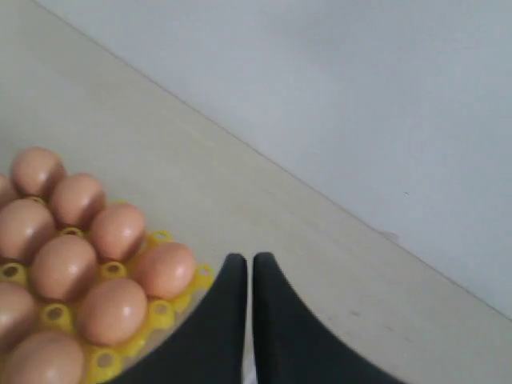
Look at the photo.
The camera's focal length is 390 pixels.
Q1. distance from camera to the smooth orange-brown egg @ (118, 228), in inches? A rough figure will do. Tell me briefly.
A1. Around 12 inches.

Q2. Tell me if the smooth orange-brown egg @ (118, 228) would slide into a 0.94 inches opening without touching the sides.
A2. No

Q3. What's the depth of the brown egg @ (166, 268) in this frame, in inches? A rough figure will do. Answer in a sentence.
A3. The depth is 11 inches.

